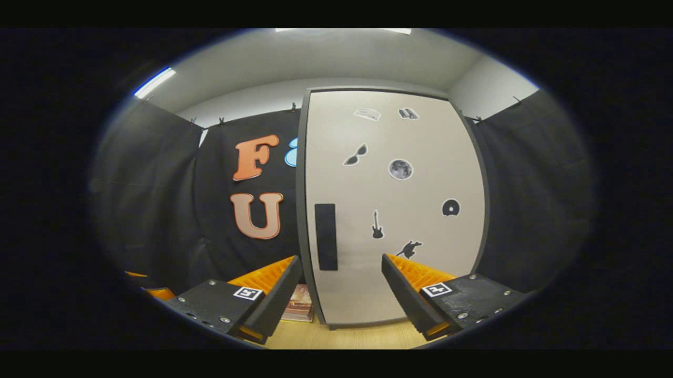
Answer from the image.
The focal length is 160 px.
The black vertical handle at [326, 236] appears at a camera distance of 27.8 cm.
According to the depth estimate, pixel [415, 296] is 6.8 cm from the camera.
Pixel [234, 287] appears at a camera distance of 6.7 cm.
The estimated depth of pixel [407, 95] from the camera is 26.2 cm.
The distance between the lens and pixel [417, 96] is 25.9 cm.
